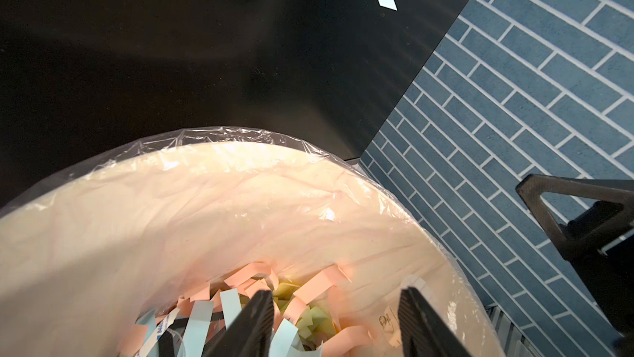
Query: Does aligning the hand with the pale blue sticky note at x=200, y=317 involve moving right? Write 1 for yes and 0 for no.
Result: 0
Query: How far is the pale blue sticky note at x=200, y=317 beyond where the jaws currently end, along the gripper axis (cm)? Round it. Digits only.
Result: 8
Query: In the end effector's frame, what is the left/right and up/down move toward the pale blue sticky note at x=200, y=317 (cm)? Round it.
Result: 13 to the left, then 15 down
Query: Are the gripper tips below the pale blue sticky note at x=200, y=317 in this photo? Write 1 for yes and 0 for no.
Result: 0
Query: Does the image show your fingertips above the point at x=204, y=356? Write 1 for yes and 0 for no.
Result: 1
